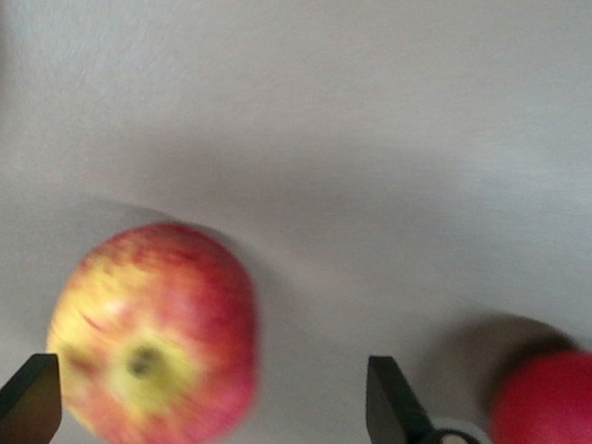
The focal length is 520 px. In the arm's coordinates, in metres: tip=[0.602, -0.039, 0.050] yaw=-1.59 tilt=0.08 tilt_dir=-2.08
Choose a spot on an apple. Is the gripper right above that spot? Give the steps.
Apple: pixel (155, 338)
Going straight down, the gripper lands at: (213, 384)
Gap right in the picture ≈ -0.016 m
Gap up in the picture ≈ 0.021 m
Picture right, in the arm's axes = (cos(yaw), sin(yaw)) = (cos(-1.59), sin(-1.59)) = (-0.019, -1.000)
Picture up, in the arm's axes = (-sin(yaw), cos(yaw)) = (1.000, -0.019)
Move = gap right · picture right + gap up · picture up = -0.016 · (-0.019, -1.000) + 0.021 · (1.000, -0.019) = (0.021, 0.016) m
Target = tip + move = (0.602, -0.039) + (0.021, 0.016) = (0.623, -0.023) m
Distance to move = √(0.021² + 0.016²) = 0.026 m
Lined up (within 0.02 m)? 0.026 ≥ 0.02, so no
